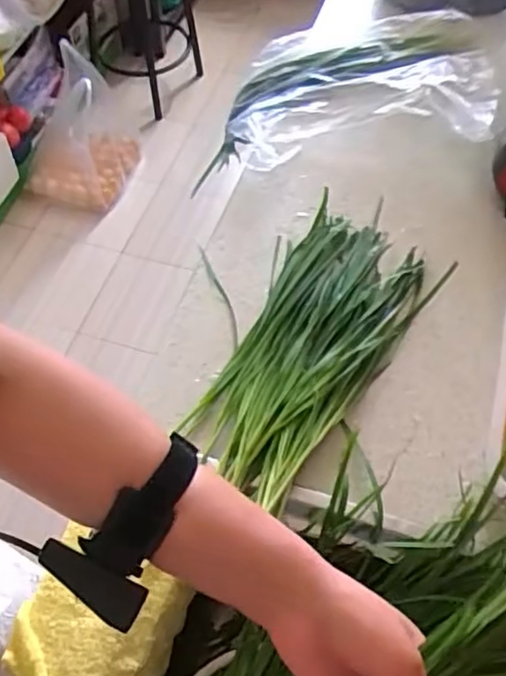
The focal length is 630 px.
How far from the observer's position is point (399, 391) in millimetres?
696

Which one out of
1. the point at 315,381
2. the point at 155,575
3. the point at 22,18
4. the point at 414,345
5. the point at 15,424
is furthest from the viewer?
the point at 22,18

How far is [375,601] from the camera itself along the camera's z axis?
14.67 inches

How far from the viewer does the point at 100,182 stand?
183.3 cm

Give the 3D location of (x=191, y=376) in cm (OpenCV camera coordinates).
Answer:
(-7.0, 4.4, 71.0)

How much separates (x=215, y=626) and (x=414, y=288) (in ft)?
1.50

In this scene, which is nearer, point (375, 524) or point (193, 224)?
point (375, 524)

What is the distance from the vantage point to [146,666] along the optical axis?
545 millimetres

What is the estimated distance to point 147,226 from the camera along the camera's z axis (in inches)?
71.97

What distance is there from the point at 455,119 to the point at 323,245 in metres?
0.30

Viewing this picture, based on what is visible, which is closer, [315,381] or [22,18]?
[315,381]

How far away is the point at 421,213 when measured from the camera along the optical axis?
2.724ft

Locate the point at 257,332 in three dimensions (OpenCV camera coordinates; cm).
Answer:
(0.4, -0.5, 72.1)

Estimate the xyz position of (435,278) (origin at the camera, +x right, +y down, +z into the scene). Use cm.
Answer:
(20.9, -6.6, 76.0)

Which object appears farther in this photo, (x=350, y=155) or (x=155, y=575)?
(x=350, y=155)

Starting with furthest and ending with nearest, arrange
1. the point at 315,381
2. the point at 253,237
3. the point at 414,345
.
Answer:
the point at 253,237 → the point at 414,345 → the point at 315,381

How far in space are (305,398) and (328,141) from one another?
42.4 cm

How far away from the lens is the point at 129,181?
1.90m

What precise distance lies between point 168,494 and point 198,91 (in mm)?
1942

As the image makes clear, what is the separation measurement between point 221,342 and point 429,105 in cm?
46.6

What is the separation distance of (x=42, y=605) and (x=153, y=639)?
10.7 centimetres

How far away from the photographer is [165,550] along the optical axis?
0.36 metres

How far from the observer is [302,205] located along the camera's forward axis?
33.14 inches
